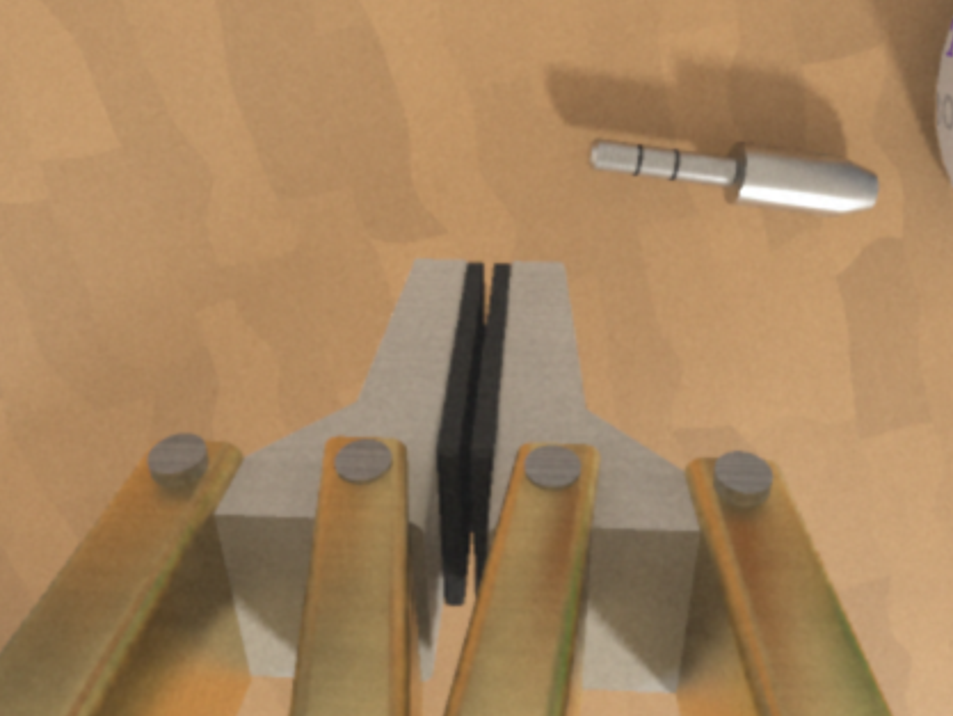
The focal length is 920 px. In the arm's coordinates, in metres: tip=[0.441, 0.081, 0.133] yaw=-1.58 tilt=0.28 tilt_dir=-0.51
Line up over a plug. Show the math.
Plug: at (750, 174)
Going straight down, the gripper lands at: (464, 178)
Gap right in the picture ≈ 0.055 m
Gap up in the picture ≈ 0.004 m
Picture right, in the arm's axes = (cos(yaw), sin(yaw)) = (cos(-1.58), sin(-1.58)) = (-0.009, -1.000)
Picture up, in the arm's axes = (-sin(yaw), cos(yaw)) = (1.000, -0.009)
Move = gap right × picture right + gap up × picture up = 0.055 × (-0.009, -1.000) + 0.004 × (1.000, -0.009) = (0.004, -0.055) m
Goal = tip + move = (0.441, 0.081) + (0.004, -0.055) = (0.445, 0.026) m
Distance to move = √(0.004² + (-0.055)²) = 0.055 m
Lined up already (within 0.02 m)? 0.055 ≥ 0.02, so no
